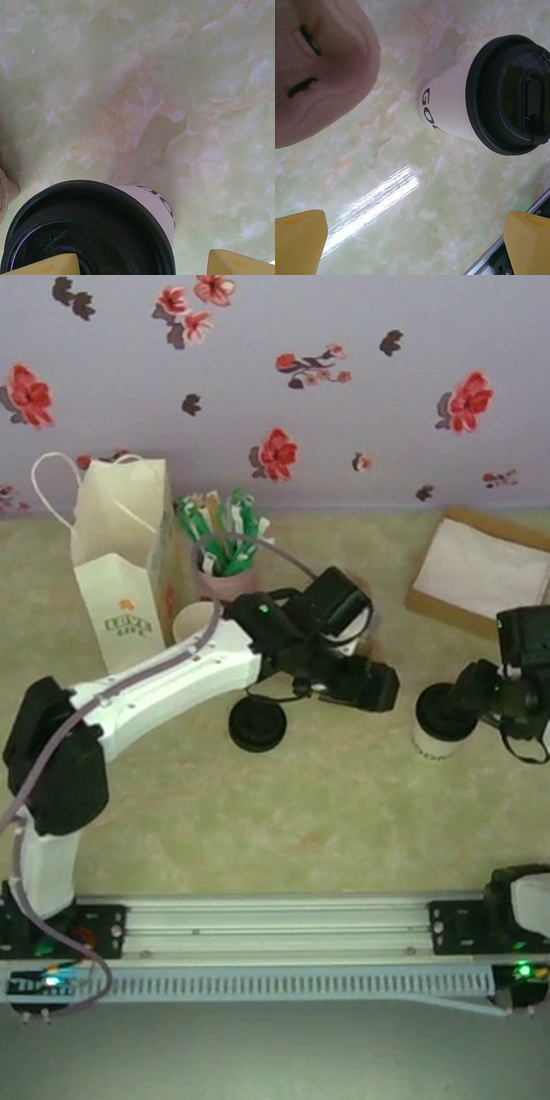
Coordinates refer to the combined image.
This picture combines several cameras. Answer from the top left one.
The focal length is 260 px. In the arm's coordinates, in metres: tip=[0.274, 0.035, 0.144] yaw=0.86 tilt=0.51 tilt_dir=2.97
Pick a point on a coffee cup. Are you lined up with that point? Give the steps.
Coffee cup: at (89, 249)
Where the gripper would land: (155, 247)
Error right in the picture: about -0.025 m
Error up in the picture: about 0.002 m
Picture right, in the arm's axes = (cos(yaw), sin(yaw)) = (cos(0.86), sin(0.86)) = (0.652, 0.758)
Picture up, in the arm's axes = (-sin(yaw), cos(yaw)) = (-0.758, 0.652)
Move = error right * picture right + error up * picture up = -0.025 * (0.652, 0.758) + 0.002 * (-0.758, 0.652) = (-0.018, -0.018) m
New position = tip + move = (0.274, 0.035) + (-0.018, -0.018) = (0.256, 0.017) m
Length of the move = sqrt((-0.018)^2 + (-0.018)^2) = 0.025 m
Lined up (within 0.02 m)? 0.025 >= 0.02, so no
